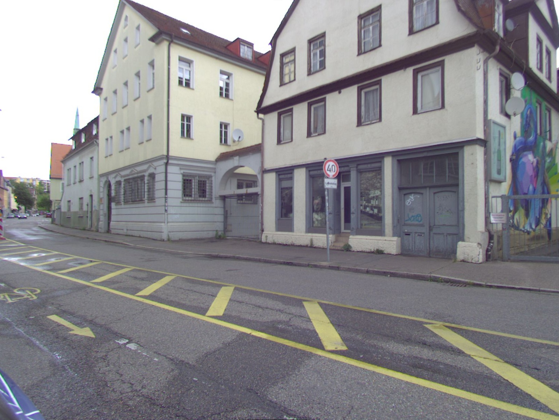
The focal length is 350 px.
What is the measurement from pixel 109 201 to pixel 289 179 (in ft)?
56.2

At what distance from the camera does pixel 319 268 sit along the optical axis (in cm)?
1054

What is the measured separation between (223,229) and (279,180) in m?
5.95

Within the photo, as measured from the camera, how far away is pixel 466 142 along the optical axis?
10.7 metres

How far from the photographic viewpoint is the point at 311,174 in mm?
15448

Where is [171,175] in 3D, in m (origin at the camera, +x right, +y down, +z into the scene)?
(-5.99, -1.85, 19.31)

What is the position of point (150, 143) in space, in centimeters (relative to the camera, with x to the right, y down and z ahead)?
(-741, -372, 2006)

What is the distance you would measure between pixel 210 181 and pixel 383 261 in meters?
12.9

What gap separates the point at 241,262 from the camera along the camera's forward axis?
11.7 m

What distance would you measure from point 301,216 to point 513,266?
27.1 feet

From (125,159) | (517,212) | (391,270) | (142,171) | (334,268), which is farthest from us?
(125,159)

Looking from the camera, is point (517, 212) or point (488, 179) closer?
point (488, 179)

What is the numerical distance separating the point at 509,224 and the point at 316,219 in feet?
23.7

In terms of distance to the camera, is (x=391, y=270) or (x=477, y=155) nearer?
(x=391, y=270)

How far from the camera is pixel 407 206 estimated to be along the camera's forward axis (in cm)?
1237

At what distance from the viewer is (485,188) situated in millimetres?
10715

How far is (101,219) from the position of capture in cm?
2710

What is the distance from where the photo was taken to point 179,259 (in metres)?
12.6

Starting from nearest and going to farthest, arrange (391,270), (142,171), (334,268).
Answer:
(391,270), (334,268), (142,171)

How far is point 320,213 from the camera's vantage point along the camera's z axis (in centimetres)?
1528

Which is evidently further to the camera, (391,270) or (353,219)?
(353,219)

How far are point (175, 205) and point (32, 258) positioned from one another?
803cm

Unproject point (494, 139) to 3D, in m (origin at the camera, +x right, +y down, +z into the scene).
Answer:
(6.83, -2.19, 11.06)
